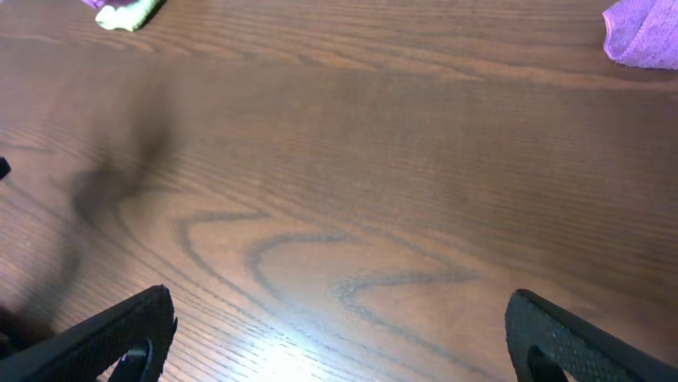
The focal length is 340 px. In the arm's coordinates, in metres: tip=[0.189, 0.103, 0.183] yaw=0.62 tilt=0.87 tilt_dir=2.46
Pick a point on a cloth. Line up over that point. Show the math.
Cloth: at (641, 20)
Going straight down, the gripper lands at: (411, 327)
Offset right in the image ≈ 0.198 m
Offset up in the image ≈ 0.225 m
Image right, in the arm's axes = (cos(yaw), sin(yaw)) = (cos(0.62), sin(0.62)) = (0.814, 0.581)
Image up, in the arm's axes = (-sin(yaw), cos(yaw)) = (-0.581, 0.814)
Move = offset right × image right + offset up × image up = 0.198 × (0.814, 0.581) + 0.225 × (-0.581, 0.814) = (0.030, 0.298) m
New position = tip + move = (0.189, 0.103) + (0.030, 0.298) = (0.219, 0.401) m
Length of the move = √(0.030² + 0.298²) = 0.300 m
Lined up already (within 0.02 m)? 0.300 ≥ 0.02, so no
